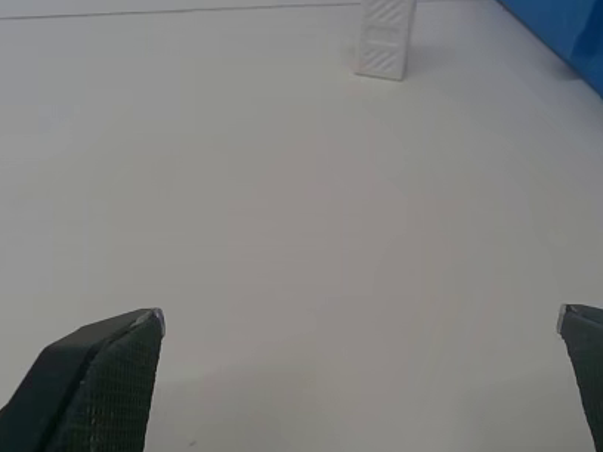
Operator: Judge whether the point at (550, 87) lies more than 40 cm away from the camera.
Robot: No
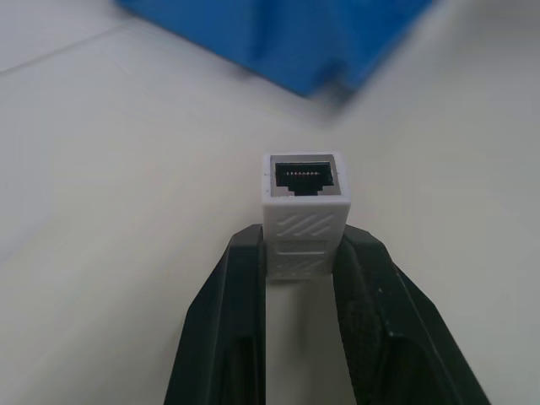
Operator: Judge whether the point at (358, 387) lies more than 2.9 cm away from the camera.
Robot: Yes
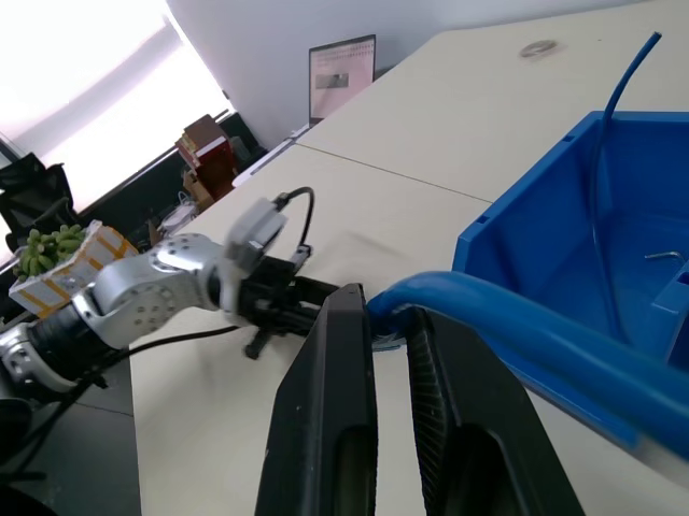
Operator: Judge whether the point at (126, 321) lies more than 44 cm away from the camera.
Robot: No
